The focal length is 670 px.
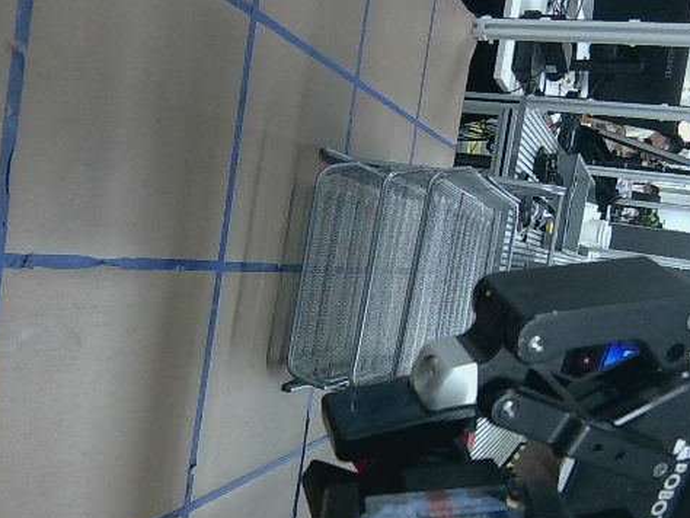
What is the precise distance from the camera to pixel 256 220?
0.695 meters

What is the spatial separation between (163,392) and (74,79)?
27.4 centimetres

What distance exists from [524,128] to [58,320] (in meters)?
1.602

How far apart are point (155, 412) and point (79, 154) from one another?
237mm

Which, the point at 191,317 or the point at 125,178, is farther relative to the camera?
the point at 191,317

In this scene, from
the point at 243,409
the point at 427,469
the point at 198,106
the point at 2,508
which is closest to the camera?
the point at 427,469

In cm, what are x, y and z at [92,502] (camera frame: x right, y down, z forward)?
(-20.0, 19.3, 54.2)

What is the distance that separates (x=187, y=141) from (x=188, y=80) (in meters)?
0.050

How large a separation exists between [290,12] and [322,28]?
0.070 metres

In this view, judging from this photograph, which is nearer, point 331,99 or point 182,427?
point 182,427

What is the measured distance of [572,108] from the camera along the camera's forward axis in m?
1.789

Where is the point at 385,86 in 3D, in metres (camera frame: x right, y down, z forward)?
(0.055, -0.237, 0.933)

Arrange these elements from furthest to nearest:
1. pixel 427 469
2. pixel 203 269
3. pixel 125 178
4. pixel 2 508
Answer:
pixel 203 269 → pixel 125 178 → pixel 2 508 → pixel 427 469

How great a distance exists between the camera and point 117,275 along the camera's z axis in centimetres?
53.0

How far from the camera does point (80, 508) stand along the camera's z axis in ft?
1.743

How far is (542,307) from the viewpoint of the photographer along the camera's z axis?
0.172m

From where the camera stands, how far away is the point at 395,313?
784 mm

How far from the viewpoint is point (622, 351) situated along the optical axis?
18.5 cm

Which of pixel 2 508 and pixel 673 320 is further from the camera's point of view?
pixel 2 508

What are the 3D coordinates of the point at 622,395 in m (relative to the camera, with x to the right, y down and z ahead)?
(0.079, 0.039, 0.186)

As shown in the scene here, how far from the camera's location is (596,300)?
0.572 feet

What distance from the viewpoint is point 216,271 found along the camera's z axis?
64.5cm

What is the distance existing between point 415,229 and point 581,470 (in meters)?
0.598
